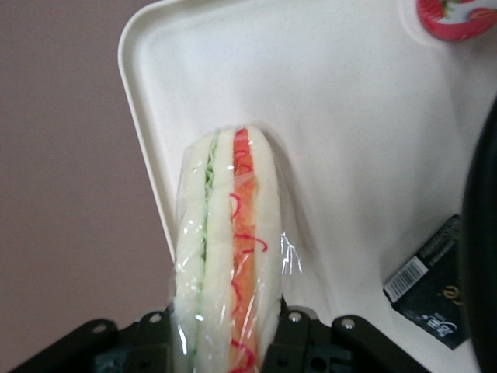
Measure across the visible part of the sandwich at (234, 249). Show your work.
Physical size ~ 4.9 cm
Endpoints: (176, 248), (281, 251)
Size in pixels = sqrt((281 - 176)**2 + (251 - 248)**2) = 105 px
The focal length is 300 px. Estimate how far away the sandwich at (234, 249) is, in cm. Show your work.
Depth = focal length * physical size / size in pixels = 300 * 4.9 / 105 = 14.0 cm
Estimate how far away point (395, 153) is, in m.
0.200
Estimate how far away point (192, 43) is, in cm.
20.1
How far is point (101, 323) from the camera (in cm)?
10.5
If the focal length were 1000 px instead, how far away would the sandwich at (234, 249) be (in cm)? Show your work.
Depth = focal length * physical size / size in pixels = 1000 * 4.9 / 105 = 46.7 cm
